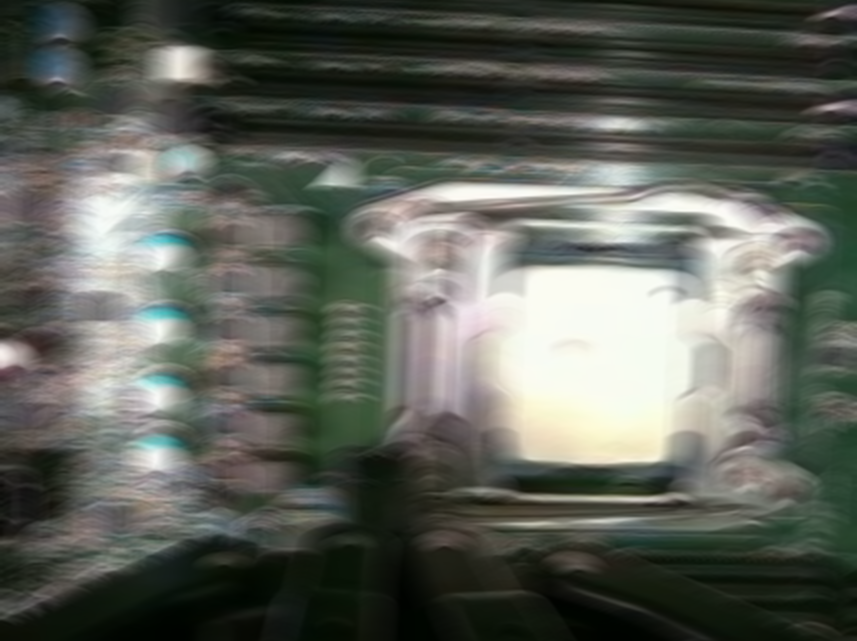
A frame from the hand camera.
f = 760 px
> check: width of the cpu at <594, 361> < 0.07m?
Yes
